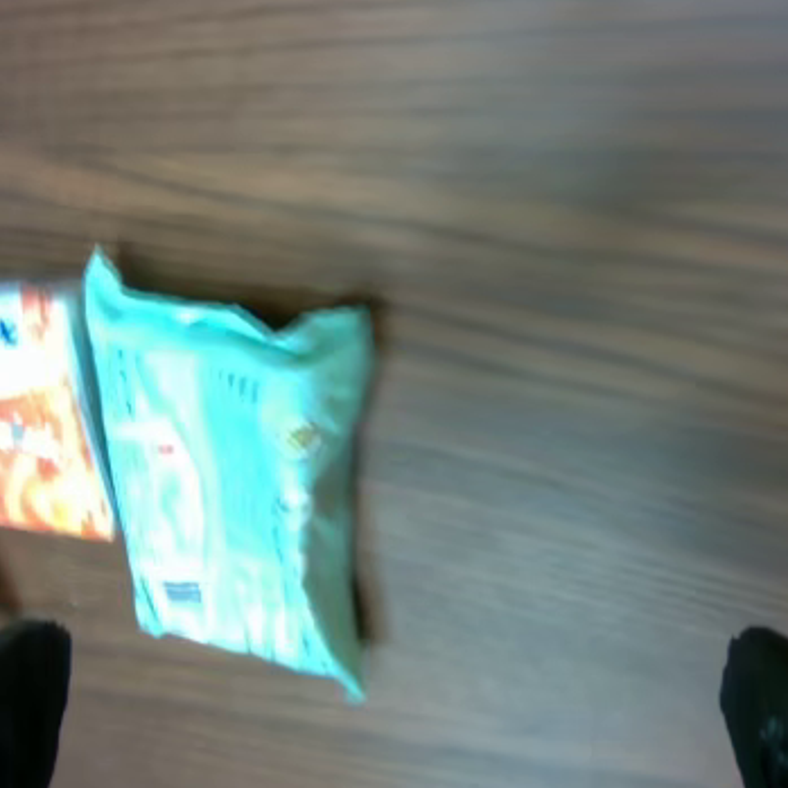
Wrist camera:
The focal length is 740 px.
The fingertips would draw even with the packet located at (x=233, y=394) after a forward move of 9.1 centimetres.
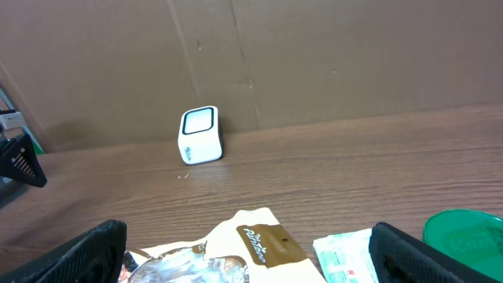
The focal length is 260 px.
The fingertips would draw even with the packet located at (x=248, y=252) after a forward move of 13.1 centimetres.
